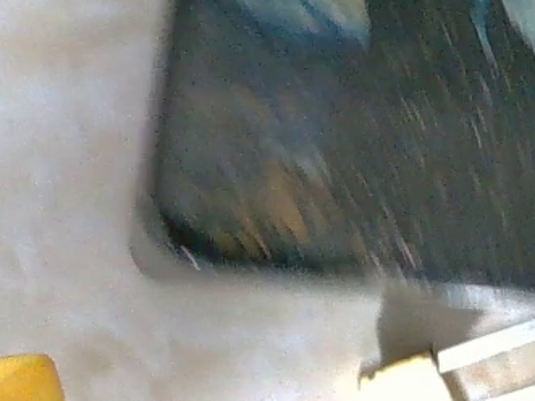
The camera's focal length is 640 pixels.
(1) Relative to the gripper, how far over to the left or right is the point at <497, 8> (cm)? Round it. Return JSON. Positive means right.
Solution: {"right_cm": 3}
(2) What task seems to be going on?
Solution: The camera seems to be moving over a dark, flat item on a pale surface, but the exact task isn't clear.
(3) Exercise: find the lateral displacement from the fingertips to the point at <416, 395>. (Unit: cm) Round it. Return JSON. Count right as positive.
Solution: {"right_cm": 2}
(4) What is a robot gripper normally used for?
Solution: Grasping and moving objects
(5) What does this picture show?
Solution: A blurry close view of a dark, round-cornered flat item with a streaky multicoloured pattern on a pale surface, with yellow and white parts at the bottom edge.
